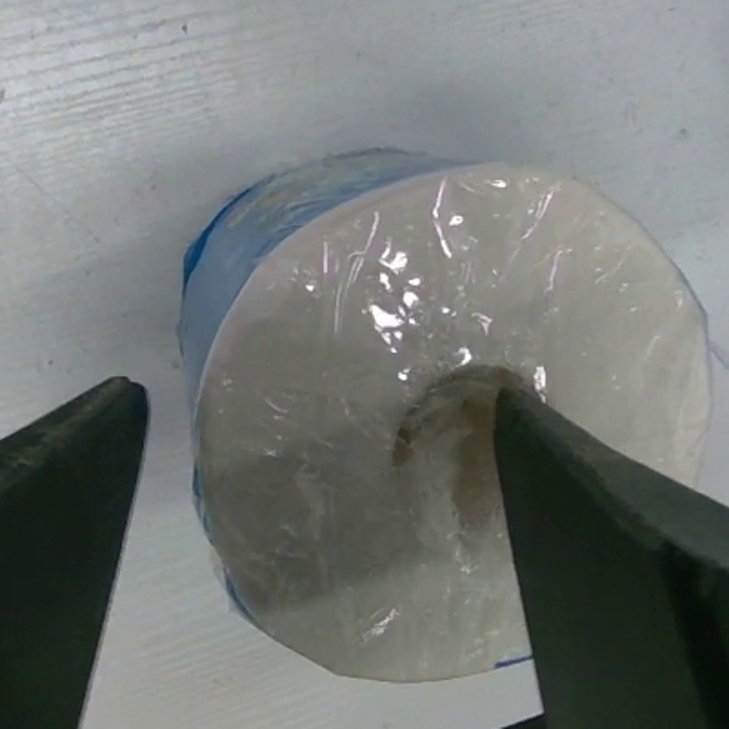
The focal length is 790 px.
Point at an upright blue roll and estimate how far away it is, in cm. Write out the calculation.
Pixel: (431, 302)
Edge pixels: (191, 434), (709, 387)
Size in pixels = sqrt((709 - 191)^2 + (434 - 387)^2) = 520 px
True size ≈ 10.4 cm
Distance = focal length * true size / size in pixels = 790 * 10.4 / 520 = 15.8 cm
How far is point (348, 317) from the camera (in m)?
0.143
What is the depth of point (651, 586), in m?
0.075
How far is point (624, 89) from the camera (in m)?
0.256
